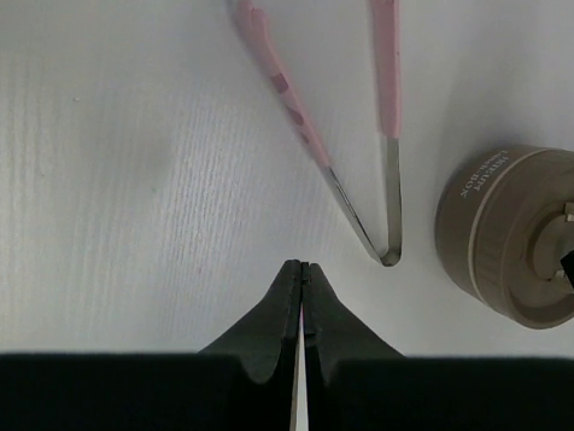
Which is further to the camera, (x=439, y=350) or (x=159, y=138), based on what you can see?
(x=439, y=350)

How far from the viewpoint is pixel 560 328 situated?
40.4cm

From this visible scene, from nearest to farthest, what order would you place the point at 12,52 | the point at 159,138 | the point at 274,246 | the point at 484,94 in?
the point at 12,52 < the point at 159,138 < the point at 274,246 < the point at 484,94

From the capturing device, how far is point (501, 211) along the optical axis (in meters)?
0.281

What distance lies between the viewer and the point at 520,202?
273 millimetres

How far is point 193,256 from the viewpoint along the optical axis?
269 mm

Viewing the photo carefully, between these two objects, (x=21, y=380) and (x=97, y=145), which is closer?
(x=21, y=380)

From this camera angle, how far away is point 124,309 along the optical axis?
263 millimetres

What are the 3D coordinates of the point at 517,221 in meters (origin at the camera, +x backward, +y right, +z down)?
(-0.272, 0.137, 0.004)

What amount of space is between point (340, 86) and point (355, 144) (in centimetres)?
3.6

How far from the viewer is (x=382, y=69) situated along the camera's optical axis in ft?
0.916

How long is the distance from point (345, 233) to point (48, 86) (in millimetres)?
182

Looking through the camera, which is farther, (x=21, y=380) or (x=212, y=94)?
(x=212, y=94)

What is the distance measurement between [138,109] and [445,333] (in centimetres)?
27.0

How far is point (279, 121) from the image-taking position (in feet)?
0.871

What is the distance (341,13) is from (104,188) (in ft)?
0.525

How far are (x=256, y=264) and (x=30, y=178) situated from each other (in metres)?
0.127

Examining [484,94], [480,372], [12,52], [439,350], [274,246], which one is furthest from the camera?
[439,350]

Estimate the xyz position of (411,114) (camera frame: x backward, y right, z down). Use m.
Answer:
(-0.295, 0.080, -0.065)

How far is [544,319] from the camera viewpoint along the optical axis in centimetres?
29.8

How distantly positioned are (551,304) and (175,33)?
0.280 metres

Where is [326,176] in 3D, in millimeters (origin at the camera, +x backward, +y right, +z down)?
(-285, 24, -23)

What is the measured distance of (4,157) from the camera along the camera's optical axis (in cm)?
22.4
